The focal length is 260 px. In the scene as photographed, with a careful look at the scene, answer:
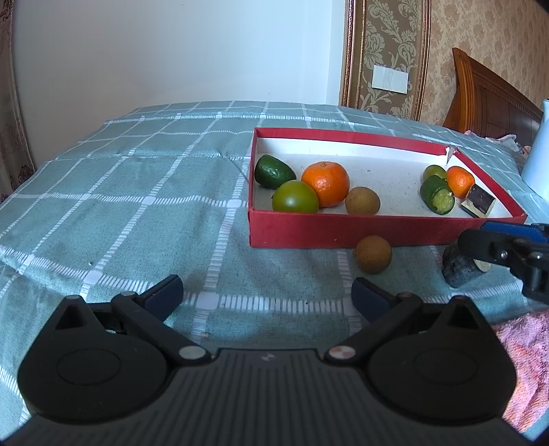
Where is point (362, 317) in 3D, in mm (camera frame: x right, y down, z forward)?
(58, 62, 139)

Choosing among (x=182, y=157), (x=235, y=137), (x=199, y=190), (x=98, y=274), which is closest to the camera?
(x=98, y=274)

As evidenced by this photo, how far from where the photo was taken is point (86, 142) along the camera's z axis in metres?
0.40

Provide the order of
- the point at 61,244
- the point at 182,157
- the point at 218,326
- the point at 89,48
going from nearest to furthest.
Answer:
the point at 218,326, the point at 61,244, the point at 182,157, the point at 89,48

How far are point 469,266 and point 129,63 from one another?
0.97 metres

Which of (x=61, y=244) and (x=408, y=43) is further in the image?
(x=408, y=43)

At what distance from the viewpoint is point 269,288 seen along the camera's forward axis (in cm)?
15.8

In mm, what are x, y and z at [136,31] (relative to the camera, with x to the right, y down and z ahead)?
(-432, -611, 596)

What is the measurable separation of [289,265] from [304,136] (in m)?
0.21

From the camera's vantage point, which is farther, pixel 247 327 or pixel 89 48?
pixel 89 48

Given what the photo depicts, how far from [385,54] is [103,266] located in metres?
1.01

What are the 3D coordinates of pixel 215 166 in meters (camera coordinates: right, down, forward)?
(-0.062, -0.060, 0.297)

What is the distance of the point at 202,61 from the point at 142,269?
31.17 inches

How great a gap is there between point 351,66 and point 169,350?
3.021 ft

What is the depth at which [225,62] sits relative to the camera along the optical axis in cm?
73.6

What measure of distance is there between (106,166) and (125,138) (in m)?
0.13

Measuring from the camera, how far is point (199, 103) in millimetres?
613

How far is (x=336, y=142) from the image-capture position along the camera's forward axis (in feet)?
1.07

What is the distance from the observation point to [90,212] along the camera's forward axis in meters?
0.22

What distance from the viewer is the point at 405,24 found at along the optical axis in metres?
0.66

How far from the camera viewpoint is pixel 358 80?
0.77 metres

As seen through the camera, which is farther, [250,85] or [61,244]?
[250,85]

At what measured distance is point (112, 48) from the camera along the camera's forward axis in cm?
60.3
